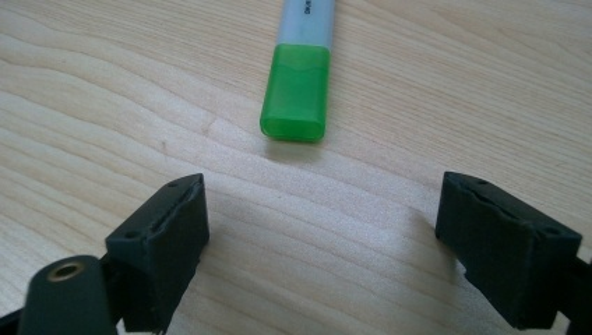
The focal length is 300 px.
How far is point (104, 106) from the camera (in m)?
0.131
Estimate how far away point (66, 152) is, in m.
0.120
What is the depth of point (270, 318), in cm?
9.2
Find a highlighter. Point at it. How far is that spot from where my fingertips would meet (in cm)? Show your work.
Where the fingertips would meet: pixel (319, 185), depth ≈ 11.2 cm
Highlighter: pixel (298, 77), depth ≈ 11.8 cm
Forward = object depth - fingertip depth = 11.8 - 11.2 = 0.6 cm
Right of the fingertips ≈ -0.8 cm
Down from the fingertips ≈ -4.1 cm
Straight-line distance = √(forward² + right² + down²) = √(0.6² + (-0.8)² + (-4.1)²) = 4.2 cm
